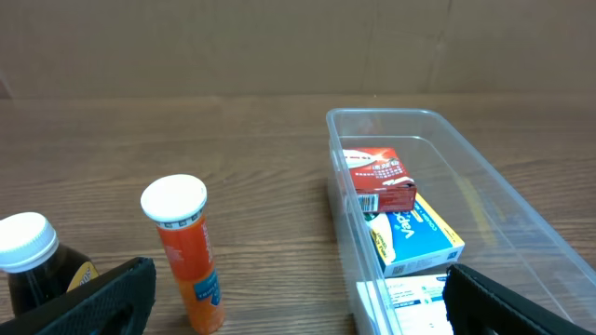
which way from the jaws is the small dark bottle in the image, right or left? Left.
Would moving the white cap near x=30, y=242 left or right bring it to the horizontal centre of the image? Right.
